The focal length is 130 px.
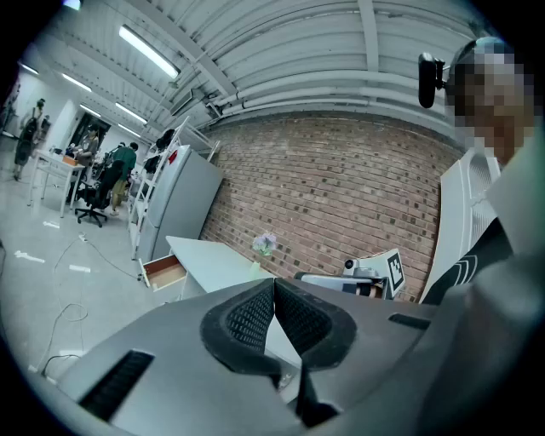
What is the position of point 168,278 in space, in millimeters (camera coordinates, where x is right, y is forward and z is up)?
(-783, 746, -463)

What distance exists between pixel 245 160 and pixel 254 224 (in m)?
0.850

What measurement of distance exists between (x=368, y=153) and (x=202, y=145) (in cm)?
223.2

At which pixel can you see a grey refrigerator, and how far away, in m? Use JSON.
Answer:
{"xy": [183, 205], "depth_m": 1.192}

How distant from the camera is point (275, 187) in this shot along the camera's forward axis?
1.246 meters

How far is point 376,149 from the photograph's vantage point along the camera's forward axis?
90.3 centimetres

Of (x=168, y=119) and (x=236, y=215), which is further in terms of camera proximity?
(x=168, y=119)

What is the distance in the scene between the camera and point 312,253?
0.963m

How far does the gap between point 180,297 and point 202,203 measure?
1014mm

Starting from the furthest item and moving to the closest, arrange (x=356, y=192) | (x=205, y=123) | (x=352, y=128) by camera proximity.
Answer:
(x=205, y=123), (x=352, y=128), (x=356, y=192)

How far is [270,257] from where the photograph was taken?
1099 mm

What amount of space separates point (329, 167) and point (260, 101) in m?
1.301

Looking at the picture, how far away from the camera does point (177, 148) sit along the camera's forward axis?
3.801ft

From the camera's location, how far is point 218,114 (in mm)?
1807

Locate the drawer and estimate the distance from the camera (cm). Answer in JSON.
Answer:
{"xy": [163, 272], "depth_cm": 77.3}

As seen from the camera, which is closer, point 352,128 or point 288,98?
point 352,128

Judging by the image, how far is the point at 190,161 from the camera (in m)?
1.105

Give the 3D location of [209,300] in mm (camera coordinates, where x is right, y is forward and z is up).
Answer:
(-41, 70, -55)

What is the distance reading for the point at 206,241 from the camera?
3.845ft
